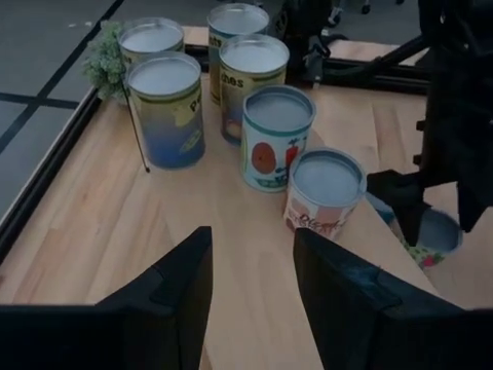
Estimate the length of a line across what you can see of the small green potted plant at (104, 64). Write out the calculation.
Physical size ≈ 13.3 cm
Edges: (104, 22), (104, 99)
Size in pixels = 99 − 22 = 77 px
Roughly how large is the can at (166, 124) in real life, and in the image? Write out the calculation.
Physical size ≈ 11.4 cm
Edges: (162, 51), (169, 167)
Size in pixels = √((169 − 162)² + (167 − 51)²) = 116 px
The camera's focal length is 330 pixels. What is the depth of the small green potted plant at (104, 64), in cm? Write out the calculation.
Depth = focal length × physical size ÷ size in pixels = 330 × 13.3 ÷ 77 = 57.0 cm
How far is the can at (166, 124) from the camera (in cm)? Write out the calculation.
Depth = focal length × physical size ÷ size in pixels = 330 × 11.4 ÷ 116 = 32.4 cm
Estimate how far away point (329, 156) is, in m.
0.301
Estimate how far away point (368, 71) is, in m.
0.672
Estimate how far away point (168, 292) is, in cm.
6.4
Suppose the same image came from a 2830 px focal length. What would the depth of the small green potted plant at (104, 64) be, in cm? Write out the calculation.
Depth = focal length × physical size ÷ size in pixels = 2830 × 13.3 ÷ 77 = 488.8 cm
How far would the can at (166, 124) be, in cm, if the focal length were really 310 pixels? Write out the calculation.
Depth = focal length × physical size ÷ size in pixels = 310 × 11.4 ÷ 116 = 30.5 cm
